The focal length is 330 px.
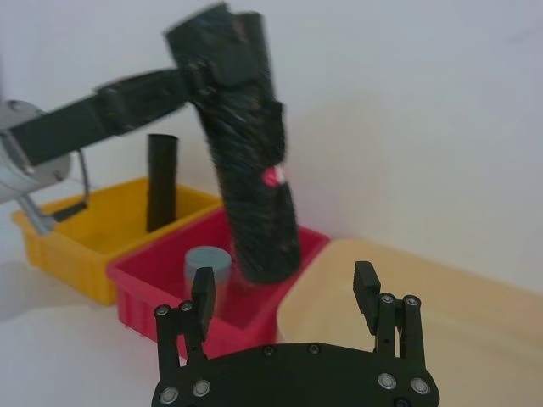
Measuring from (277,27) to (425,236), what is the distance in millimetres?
341

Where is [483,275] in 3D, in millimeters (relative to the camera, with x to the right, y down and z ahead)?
(262, 90, 412)

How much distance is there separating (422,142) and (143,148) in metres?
0.476

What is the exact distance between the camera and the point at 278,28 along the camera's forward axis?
442mm

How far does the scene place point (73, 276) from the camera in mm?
390

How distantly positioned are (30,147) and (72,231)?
345 millimetres

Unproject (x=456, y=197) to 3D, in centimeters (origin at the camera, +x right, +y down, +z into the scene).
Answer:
(22.5, -0.8, 40.8)

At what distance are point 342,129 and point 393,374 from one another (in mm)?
378

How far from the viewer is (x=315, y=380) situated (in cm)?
10.4

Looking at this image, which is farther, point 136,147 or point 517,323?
point 136,147

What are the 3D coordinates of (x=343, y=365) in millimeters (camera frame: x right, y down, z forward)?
(23, 53, 108)

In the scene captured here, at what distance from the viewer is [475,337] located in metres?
0.405

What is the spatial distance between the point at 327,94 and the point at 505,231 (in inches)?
10.85

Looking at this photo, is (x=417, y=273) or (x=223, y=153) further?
(x=417, y=273)

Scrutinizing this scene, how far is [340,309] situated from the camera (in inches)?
16.92

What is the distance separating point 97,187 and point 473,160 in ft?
2.254

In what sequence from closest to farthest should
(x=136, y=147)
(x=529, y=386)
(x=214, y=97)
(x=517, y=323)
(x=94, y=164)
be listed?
(x=214, y=97) → (x=529, y=386) → (x=517, y=323) → (x=136, y=147) → (x=94, y=164)

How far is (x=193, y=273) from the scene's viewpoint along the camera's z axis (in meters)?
0.344

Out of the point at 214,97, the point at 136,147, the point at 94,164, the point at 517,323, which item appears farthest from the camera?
the point at 94,164

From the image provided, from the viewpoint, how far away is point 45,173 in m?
0.208

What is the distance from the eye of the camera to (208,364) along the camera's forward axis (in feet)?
0.363

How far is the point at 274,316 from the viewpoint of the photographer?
0.315 metres
